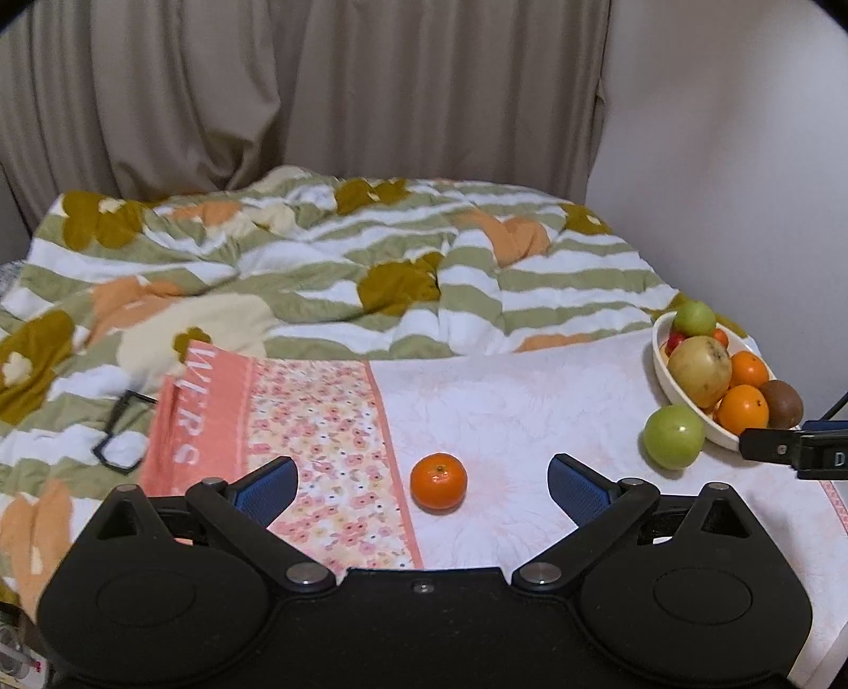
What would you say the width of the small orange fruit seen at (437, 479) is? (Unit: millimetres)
~37 millimetres.
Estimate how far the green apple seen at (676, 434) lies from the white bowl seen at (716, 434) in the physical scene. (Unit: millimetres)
~68 millimetres.
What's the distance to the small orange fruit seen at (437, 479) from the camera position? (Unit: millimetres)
~242 millimetres.
